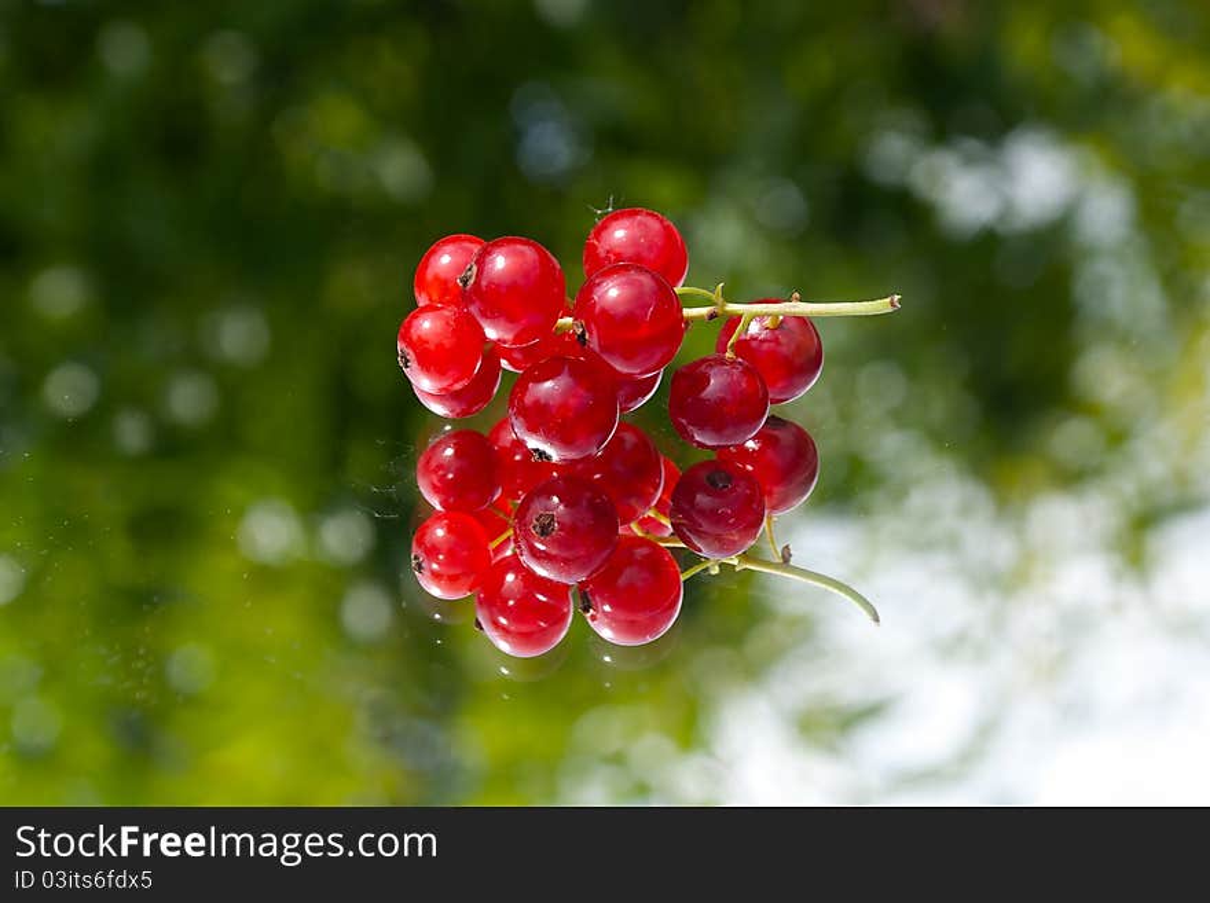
Guess how far the green stem near 763,308 is from the lens.
A. 0.15 meters
B. 0.11 meters
A
Has the red currant berry near 514,290 got more than 0.3 meters of space between it and the camera?
A. Yes
B. No
B
I'd like the distance from the camera to the spot at pixel 766,476.
A. 0.35 meters
B. 0.08 meters
C. 0.17 meters
C
Guess how far the spot at pixel 542,613 is from the lens.
A. 0.17 meters
B. 0.04 meters
C. 0.08 meters
A
